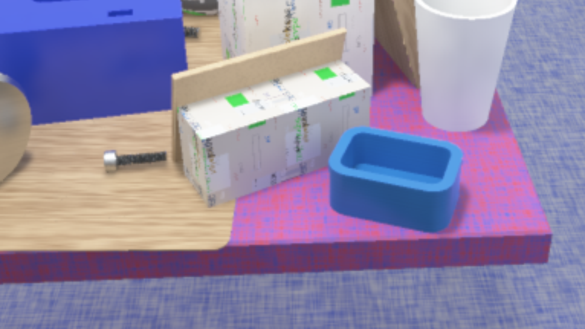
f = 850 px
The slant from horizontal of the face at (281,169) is 90 degrees.
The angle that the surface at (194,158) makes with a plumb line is 0 degrees.
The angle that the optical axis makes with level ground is 37 degrees.
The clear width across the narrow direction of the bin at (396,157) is 0.04 m.
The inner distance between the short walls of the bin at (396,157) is 0.07 m.
